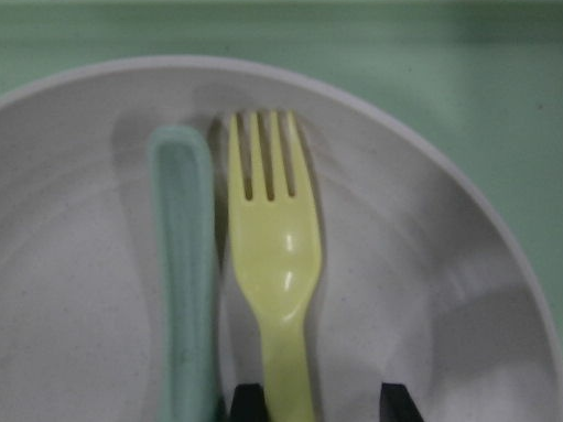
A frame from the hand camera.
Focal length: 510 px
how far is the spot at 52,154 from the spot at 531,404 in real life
The vector from the spot at 531,404 to the spot at 52,154 has a length of 15.5 cm.

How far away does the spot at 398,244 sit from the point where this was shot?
From the lens, the spot at 398,244 is about 14.7 cm away.

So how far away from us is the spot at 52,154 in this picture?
The depth of the spot at 52,154 is 13.8 cm.

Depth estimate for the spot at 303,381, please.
As far as I can tell, the spot at 303,381 is 14.5 cm from the camera.

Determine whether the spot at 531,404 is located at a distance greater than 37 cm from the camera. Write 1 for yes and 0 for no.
0

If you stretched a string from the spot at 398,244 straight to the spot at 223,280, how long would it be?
A string stretched from the spot at 398,244 to the spot at 223,280 would measure 5.1 cm.

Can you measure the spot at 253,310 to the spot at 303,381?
The spot at 303,381 lies at a distance from the spot at 253,310 of about 2.6 cm.

